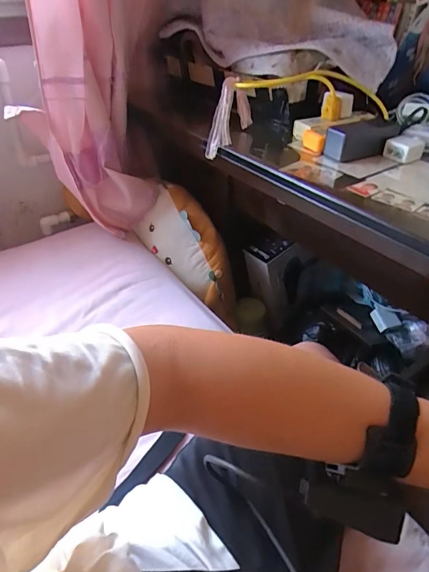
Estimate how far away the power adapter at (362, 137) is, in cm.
70.8
